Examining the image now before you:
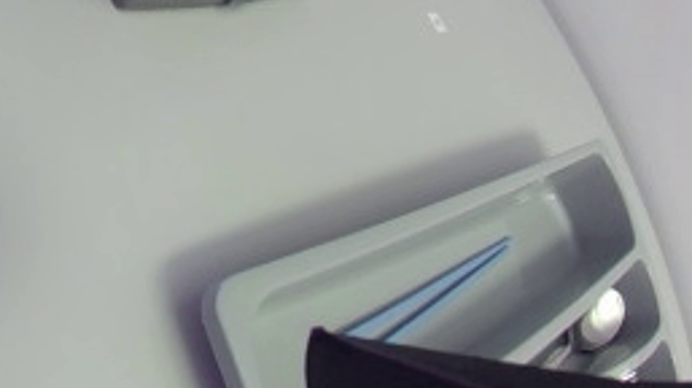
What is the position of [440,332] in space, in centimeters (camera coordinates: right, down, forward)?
(5.5, 7.5, 33.5)

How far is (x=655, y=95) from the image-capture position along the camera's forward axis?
0.613 metres

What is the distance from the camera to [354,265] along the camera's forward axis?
10.93 inches

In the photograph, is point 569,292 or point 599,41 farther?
point 599,41

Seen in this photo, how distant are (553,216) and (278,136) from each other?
0.845ft

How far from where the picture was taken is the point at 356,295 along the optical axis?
0.303m

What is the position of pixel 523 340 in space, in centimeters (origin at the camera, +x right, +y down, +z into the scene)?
(9.7, 7.4, 30.9)

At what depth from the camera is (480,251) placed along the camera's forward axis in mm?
384

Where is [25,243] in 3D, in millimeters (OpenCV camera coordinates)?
(-120, 20, 208)

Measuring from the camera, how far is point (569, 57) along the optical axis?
637mm

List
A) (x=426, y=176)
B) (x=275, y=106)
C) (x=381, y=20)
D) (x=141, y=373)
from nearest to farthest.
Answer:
1. (x=141, y=373)
2. (x=275, y=106)
3. (x=426, y=176)
4. (x=381, y=20)

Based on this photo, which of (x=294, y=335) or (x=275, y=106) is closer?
(x=294, y=335)

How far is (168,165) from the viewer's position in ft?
0.864

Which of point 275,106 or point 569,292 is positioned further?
point 569,292

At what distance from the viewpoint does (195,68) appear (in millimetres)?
295

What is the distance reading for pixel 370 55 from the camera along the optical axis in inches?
15.48

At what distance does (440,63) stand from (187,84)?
0.221 m

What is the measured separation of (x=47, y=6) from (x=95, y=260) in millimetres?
126

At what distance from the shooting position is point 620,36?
622 millimetres

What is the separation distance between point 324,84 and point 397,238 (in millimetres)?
117

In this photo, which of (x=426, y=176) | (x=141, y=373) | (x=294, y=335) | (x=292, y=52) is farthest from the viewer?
(x=426, y=176)

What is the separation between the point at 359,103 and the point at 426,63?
0.094m

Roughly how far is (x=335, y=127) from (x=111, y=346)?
0.585ft
